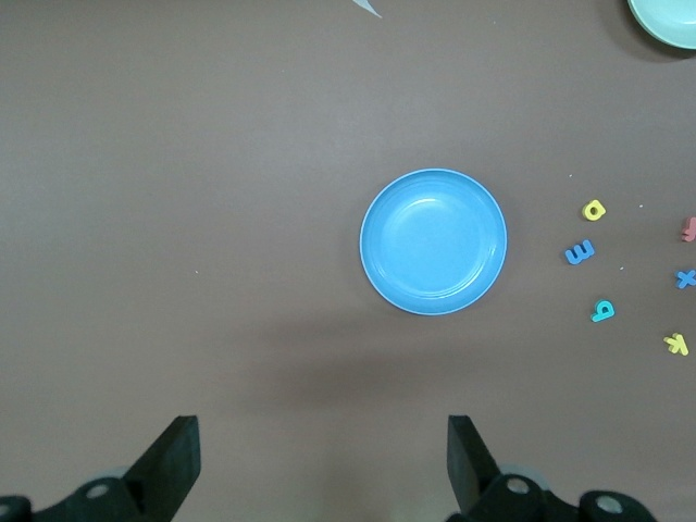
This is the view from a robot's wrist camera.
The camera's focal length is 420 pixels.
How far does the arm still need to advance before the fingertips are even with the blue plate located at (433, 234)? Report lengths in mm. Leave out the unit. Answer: 423
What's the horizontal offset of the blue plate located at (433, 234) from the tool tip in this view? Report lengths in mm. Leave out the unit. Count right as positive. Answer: 122
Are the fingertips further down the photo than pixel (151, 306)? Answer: yes
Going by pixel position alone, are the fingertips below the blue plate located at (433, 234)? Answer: yes
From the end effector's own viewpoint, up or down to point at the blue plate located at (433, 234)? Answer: up
